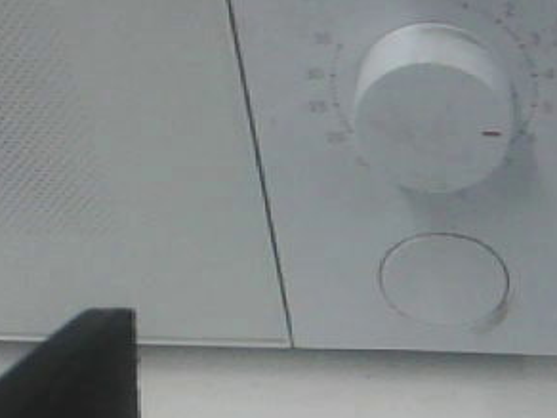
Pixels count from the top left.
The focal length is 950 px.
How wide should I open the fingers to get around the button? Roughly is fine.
Around 4 centimetres across.

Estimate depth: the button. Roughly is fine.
The camera is 27 centimetres from the button.

